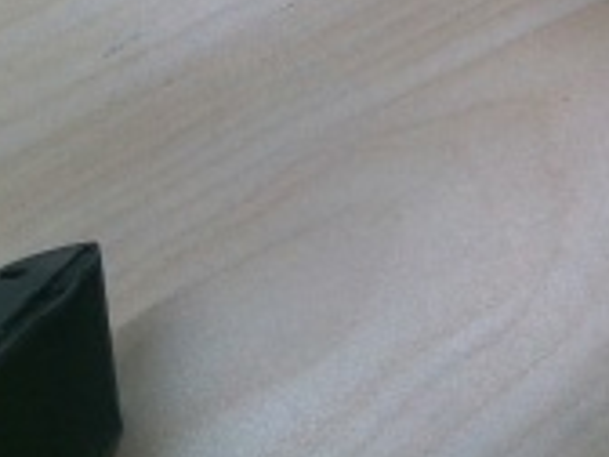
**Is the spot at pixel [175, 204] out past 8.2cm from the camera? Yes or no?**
yes

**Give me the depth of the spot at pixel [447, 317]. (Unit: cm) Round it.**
11cm

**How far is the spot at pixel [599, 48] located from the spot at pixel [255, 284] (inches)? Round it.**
3in

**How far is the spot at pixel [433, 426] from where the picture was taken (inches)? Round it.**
4in

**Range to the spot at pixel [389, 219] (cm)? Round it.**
12cm

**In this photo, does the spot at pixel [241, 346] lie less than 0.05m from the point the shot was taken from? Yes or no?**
no

